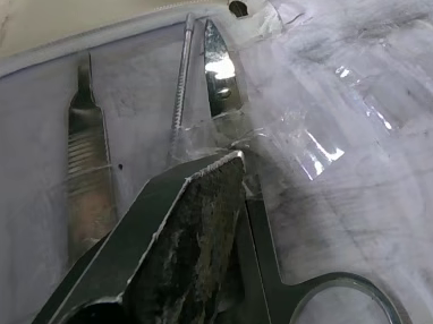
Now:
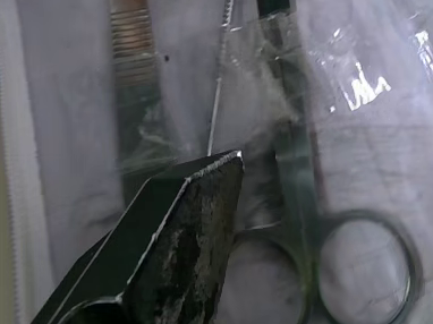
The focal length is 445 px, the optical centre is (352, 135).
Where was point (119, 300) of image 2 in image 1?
on the gripper
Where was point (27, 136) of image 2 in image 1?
out of view
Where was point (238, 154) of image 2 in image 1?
hidden
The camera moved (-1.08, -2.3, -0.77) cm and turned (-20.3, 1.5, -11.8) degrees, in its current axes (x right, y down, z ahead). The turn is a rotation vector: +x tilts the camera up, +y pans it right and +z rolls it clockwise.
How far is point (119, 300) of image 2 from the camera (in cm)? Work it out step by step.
Same point in image 1: it moves with the camera, so can't triangulate
Estimated depth: about 5.3 cm
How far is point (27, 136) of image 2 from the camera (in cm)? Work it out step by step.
Same point in image 1: out of view, so can't triangulate
Estimated depth: about 10.1 cm
